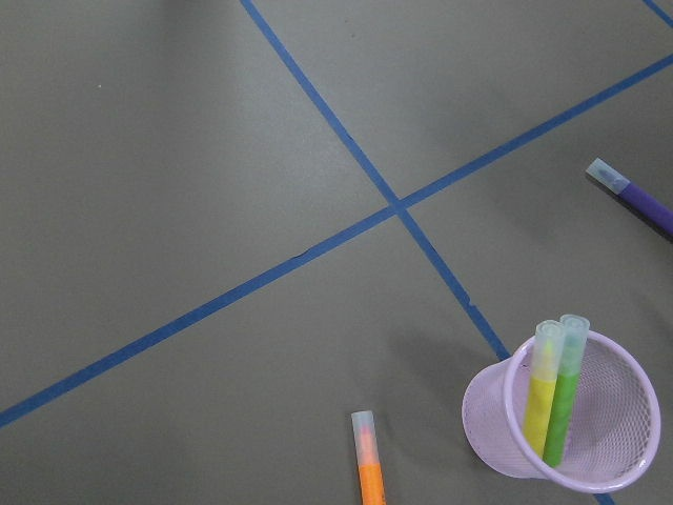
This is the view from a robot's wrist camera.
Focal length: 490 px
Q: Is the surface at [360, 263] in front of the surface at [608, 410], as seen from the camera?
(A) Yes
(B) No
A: B
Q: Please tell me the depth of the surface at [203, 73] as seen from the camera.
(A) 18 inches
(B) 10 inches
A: A
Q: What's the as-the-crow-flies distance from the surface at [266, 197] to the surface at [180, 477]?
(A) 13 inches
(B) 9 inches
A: B
